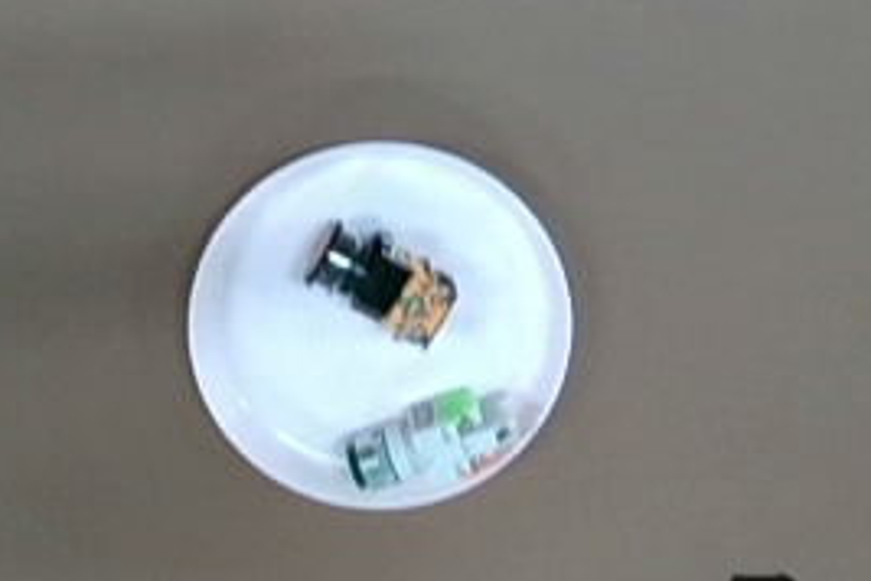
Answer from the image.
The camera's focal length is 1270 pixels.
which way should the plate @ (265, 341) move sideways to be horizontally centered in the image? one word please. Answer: Right
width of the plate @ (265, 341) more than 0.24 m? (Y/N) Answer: N
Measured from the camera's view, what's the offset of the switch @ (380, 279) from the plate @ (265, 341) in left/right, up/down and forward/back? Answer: 0.057 m right; 0.033 m up; 0.028 m back
